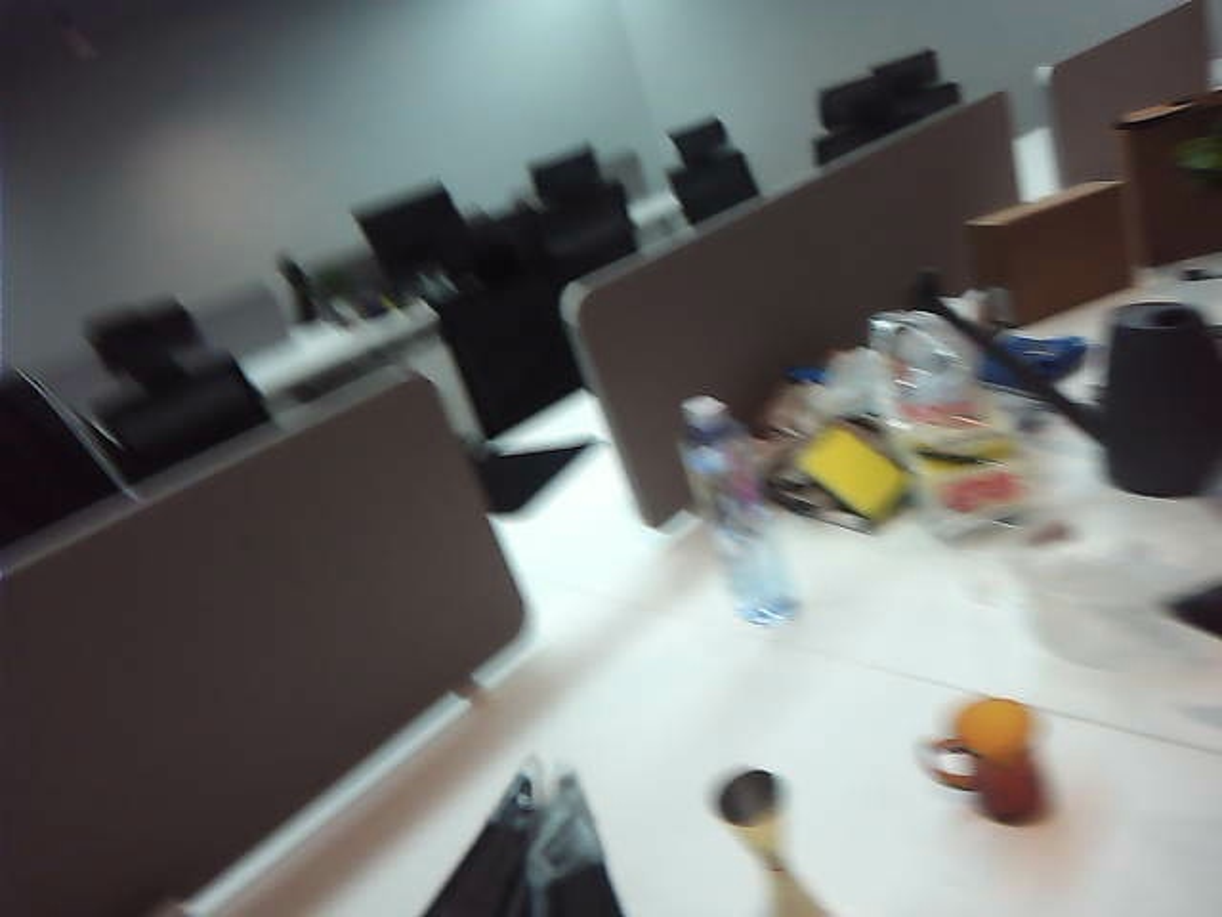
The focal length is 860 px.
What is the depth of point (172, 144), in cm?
418.8
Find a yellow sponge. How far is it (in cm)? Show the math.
Position in the image: (842, 463)
Endpoints: (814, 441), (894, 503)
Apparent span = sqrt((894 - 814)^2 + (503 - 441)^2) = 101 px
Physical span: about 11.6 cm
Depth = focal length * physical span / apparent span = 860 * 11.6 / 101 = 98.8 cm
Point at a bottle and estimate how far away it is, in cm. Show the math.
Position in the image: (718, 463)
Endpoints: (701, 397), (766, 623)
Apparent span = sqrt((766 - 701)^2 + (623 - 397)^2) = 235 px
Physical span: about 24.3 cm
Depth = focal length * physical span / apparent span = 860 * 24.3 / 235 = 88.9 cm
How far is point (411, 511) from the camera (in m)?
0.847
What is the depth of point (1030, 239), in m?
1.353
